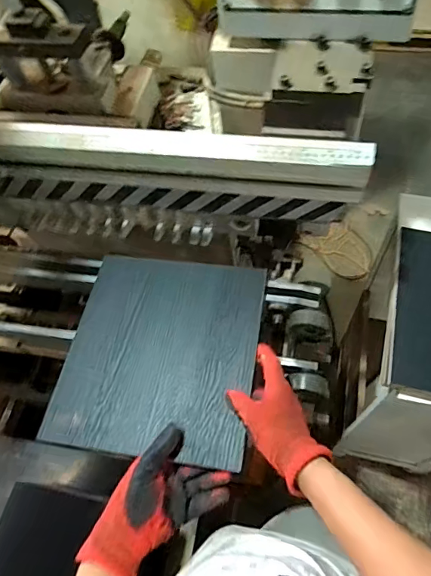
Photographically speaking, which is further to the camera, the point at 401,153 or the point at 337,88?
the point at 401,153

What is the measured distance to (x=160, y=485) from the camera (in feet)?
1.756

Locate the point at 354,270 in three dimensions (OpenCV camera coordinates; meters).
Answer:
(0.573, -0.072, 1.700)

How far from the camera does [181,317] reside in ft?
2.114

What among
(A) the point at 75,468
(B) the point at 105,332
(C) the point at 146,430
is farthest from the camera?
(A) the point at 75,468

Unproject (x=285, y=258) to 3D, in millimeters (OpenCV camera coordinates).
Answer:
(133, -58, 786)

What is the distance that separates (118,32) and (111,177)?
0.640 metres

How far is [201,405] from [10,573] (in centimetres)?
62.6

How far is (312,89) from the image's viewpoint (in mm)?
443

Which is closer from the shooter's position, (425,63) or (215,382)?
(215,382)

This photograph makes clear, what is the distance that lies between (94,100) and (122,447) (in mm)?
610

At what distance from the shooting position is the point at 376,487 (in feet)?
4.326

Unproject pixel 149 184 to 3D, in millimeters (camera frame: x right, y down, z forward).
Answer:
(-94, -148, 596)

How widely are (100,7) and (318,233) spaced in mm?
1226

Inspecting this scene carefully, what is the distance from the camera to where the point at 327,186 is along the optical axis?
527mm

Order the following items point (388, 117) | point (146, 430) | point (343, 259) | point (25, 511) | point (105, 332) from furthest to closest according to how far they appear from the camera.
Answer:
point (388, 117)
point (343, 259)
point (25, 511)
point (105, 332)
point (146, 430)

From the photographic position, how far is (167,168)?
0.540 metres

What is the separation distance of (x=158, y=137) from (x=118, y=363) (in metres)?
0.317

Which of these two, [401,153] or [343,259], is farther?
[401,153]

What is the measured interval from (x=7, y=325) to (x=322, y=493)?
607mm

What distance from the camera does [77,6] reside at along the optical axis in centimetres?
152.0

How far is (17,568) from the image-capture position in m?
0.910

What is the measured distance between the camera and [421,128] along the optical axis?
6.293 ft
